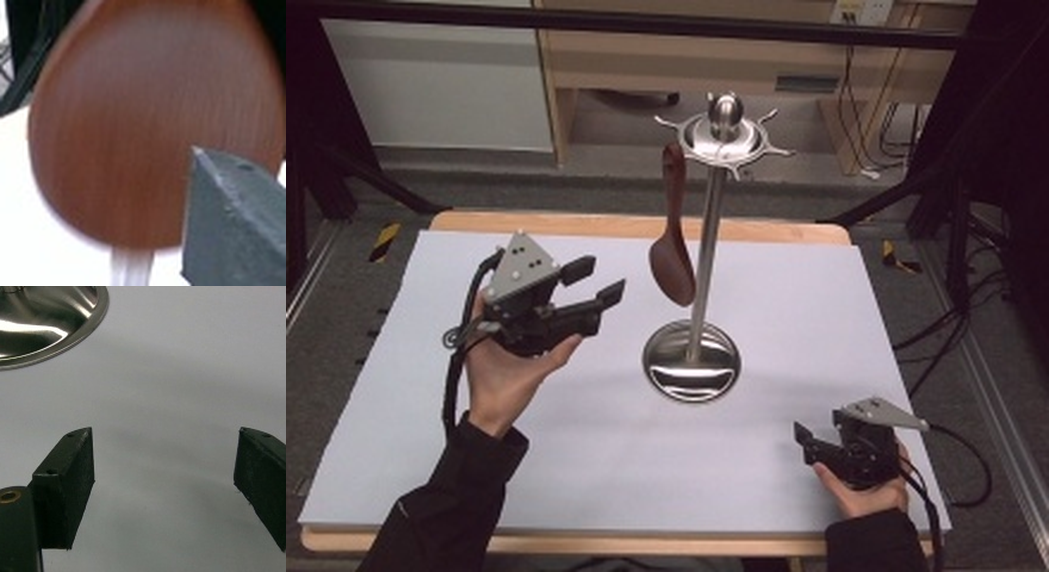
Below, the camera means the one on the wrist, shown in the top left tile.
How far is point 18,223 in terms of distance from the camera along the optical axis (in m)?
0.487

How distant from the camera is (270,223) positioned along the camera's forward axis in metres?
0.085

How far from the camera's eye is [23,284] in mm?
432

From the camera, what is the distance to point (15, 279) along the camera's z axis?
43.4 centimetres

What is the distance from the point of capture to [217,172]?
101mm

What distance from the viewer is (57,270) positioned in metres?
0.447

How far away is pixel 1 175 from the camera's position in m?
0.537
